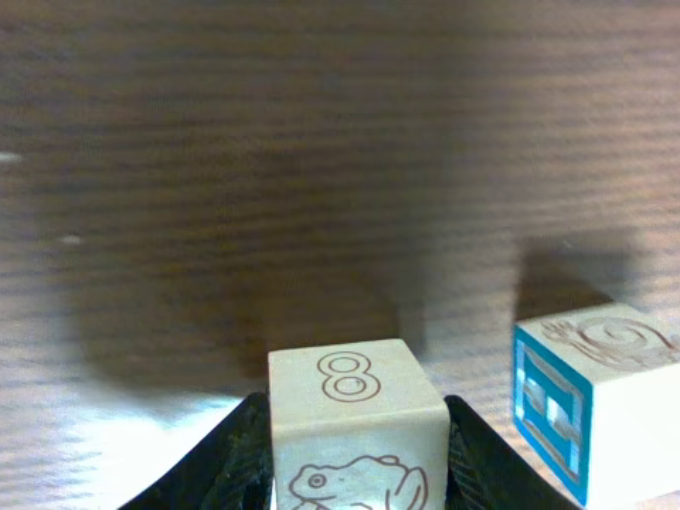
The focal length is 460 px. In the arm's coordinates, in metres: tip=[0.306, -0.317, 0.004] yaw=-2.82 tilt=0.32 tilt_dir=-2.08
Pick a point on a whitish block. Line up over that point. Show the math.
Whitish block: at (359, 425)
Going straight down, the gripper lands at: (349, 418)
Gap right in the image ~ -0.002 m
Gap up in the image ~ 0.009 m
Image right, in the arm's axes = (cos(yaw), sin(yaw)) = (cos(-2.82), sin(-2.82)) = (-0.949, -0.316)
Image up, in the arm's axes = (-sin(yaw), cos(yaw)) = (0.316, -0.949)
Move = gap right * image right + gap up * image up = -0.002 * (-0.949, -0.316) + 0.009 * (0.316, -0.949) = (0.005, -0.008) m
New position = tip + move = (0.306, -0.317) + (0.005, -0.008) = (0.311, -0.325) m
Distance to move = sqrt(0.005**2 + (-0.008)**2) = 0.009 m
Lined up before moving (within 0.02 m)? 0.009 < 0.02, so yes
